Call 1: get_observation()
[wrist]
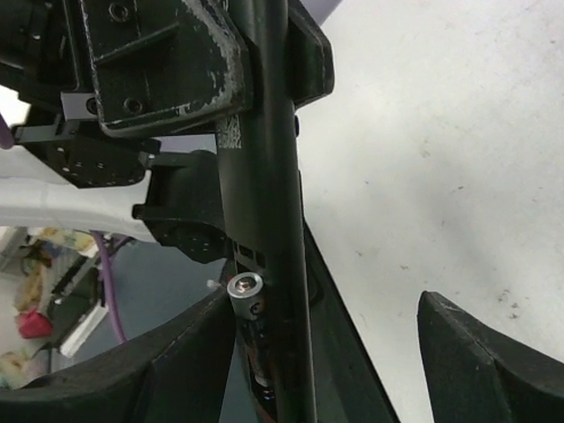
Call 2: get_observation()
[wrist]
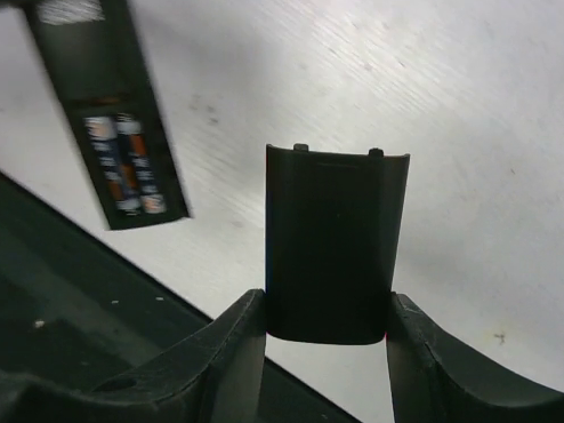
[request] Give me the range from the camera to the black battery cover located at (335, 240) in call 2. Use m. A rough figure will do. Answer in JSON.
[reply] {"value_m": 0.13}
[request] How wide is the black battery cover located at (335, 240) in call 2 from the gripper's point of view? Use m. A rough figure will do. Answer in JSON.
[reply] {"value_m": 0.04}
